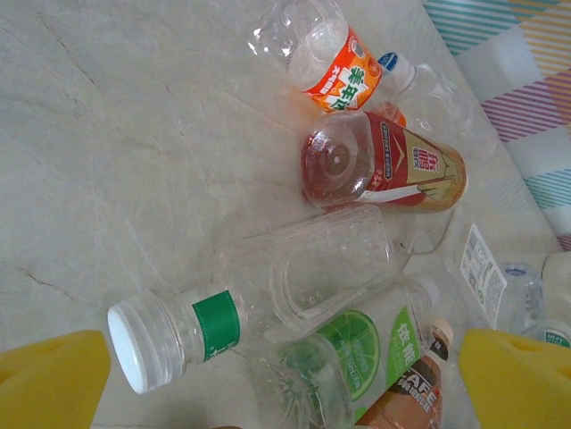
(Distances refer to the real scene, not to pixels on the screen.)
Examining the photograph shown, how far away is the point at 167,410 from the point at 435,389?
18.1 cm

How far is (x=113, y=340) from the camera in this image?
153mm

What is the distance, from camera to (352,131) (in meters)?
0.224

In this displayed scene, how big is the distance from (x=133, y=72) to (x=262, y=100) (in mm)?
90

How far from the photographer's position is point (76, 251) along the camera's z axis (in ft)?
0.541

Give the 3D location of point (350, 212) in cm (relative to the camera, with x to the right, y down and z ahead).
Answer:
(4.2, -0.2, 21.4)

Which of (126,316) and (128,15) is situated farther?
(128,15)

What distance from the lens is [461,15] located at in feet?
1.454

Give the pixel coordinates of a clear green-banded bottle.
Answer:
(179, 335)

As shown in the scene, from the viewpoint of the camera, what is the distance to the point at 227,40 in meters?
0.239

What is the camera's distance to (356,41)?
0.234 meters

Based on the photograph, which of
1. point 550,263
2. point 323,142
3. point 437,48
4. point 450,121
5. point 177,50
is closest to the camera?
point 177,50

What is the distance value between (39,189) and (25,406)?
12.4 centimetres

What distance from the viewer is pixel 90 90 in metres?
0.179

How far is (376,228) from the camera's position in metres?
0.218

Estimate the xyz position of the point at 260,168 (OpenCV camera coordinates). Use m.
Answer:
(-0.014, -0.032, 0.241)

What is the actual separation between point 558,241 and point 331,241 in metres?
0.695

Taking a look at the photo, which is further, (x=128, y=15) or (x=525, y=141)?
(x=525, y=141)
